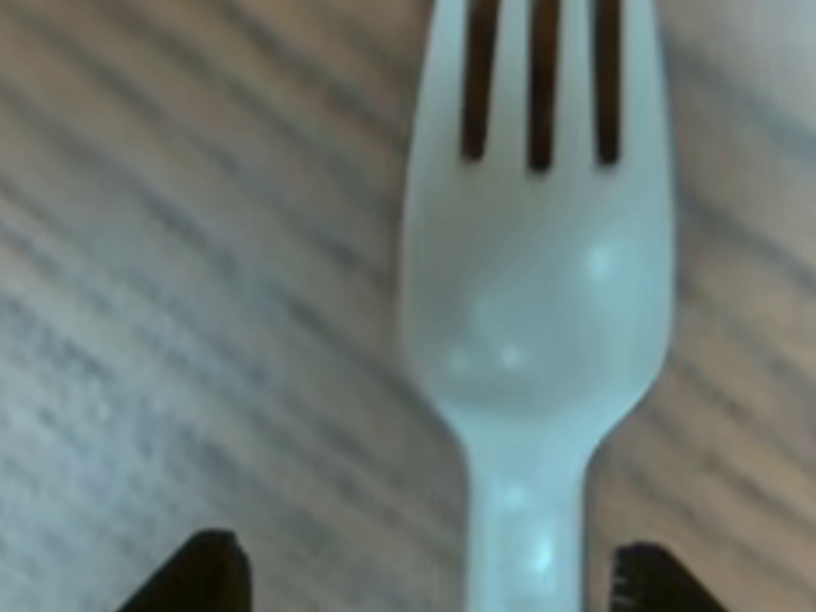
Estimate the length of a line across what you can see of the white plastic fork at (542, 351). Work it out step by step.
Physical size: about 2.8 cm
Endpoints: (404, 351), (667, 351)
Size in pixels = 667 - 404 = 263 px
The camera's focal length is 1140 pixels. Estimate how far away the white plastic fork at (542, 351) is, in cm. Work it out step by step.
Depth = focal length * physical size / size in pixels = 1140 * 2.8 / 263 = 12.1 cm
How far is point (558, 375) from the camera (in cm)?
11.8
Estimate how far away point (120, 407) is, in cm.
12.9
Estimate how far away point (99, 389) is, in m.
0.129
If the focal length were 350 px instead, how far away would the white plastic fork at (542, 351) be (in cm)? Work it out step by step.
Depth = focal length * physical size / size in pixels = 350 * 2.8 / 263 = 3.7 cm
